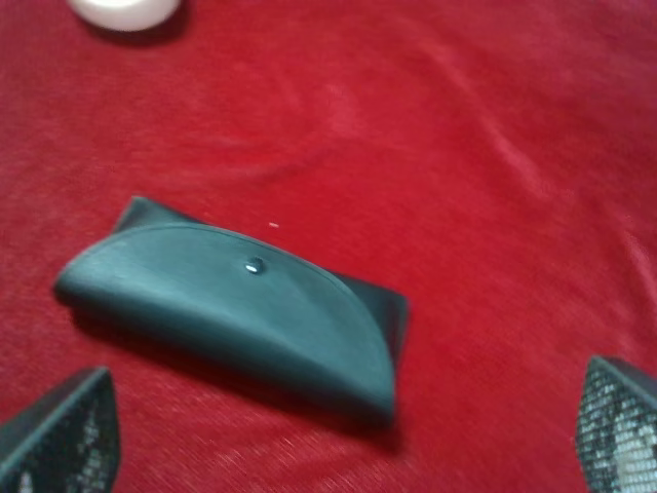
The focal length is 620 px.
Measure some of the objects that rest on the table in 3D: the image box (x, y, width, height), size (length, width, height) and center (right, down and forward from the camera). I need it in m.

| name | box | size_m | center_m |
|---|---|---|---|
| black leather glasses case | [54, 198, 354, 224] | [0.163, 0.066, 0.040] | [-0.041, 0.029, 0.312] |

